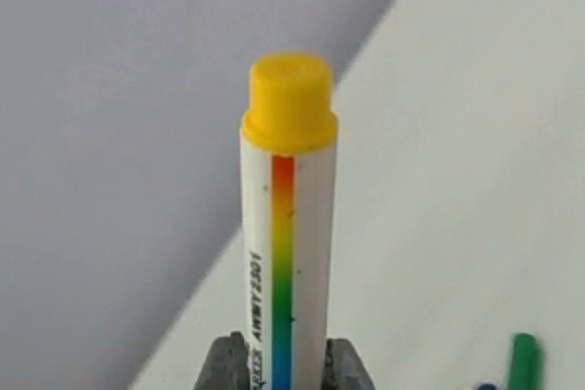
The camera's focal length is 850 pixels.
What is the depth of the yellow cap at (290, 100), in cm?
8.5
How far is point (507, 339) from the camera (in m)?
0.41
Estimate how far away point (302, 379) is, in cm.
10.9
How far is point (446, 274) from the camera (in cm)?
47.5
